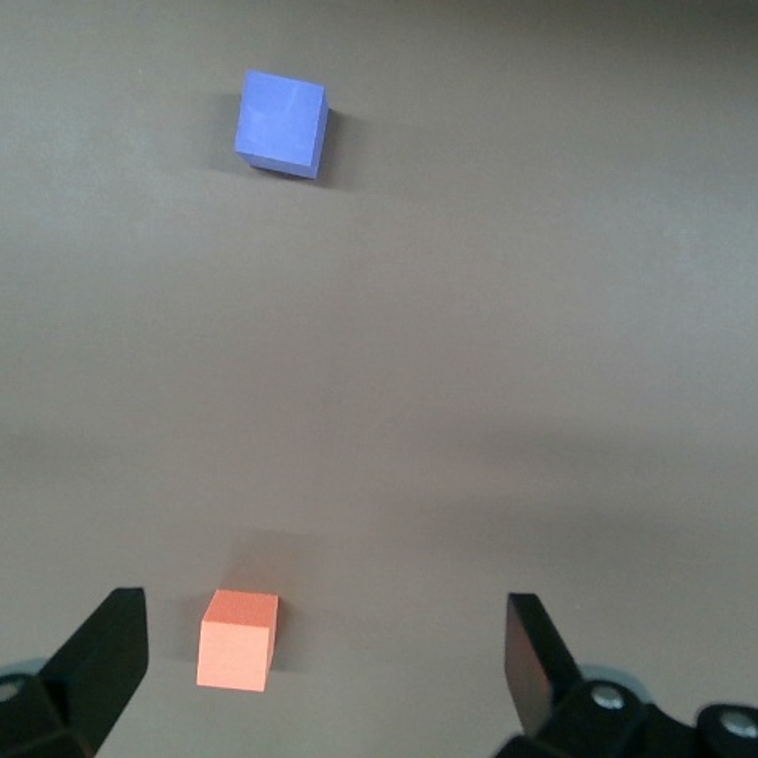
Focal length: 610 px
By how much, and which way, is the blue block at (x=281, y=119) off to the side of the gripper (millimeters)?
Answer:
54 left
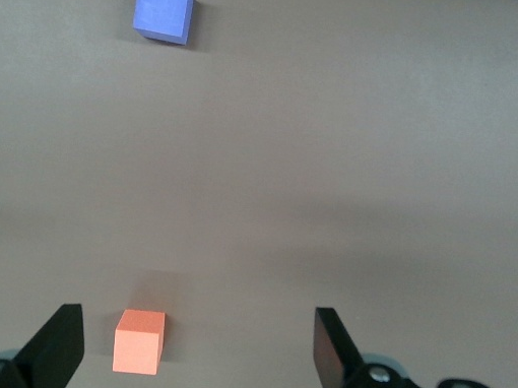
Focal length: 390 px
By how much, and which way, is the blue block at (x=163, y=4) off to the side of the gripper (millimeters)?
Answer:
63 left
